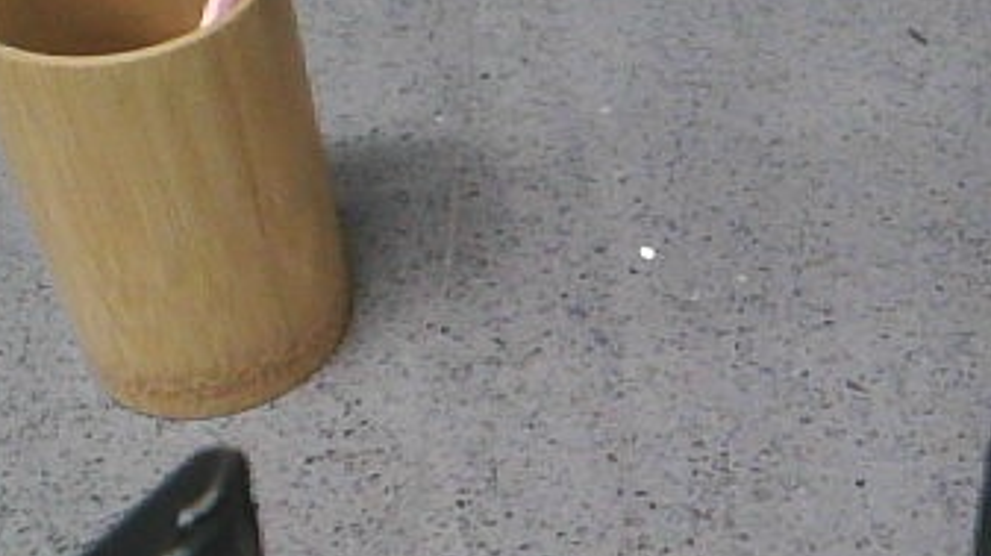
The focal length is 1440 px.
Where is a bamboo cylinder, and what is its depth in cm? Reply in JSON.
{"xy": [163, 148], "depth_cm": 34.3}
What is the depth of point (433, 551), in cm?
37.7
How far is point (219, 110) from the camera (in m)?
0.344
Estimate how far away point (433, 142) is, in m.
0.502
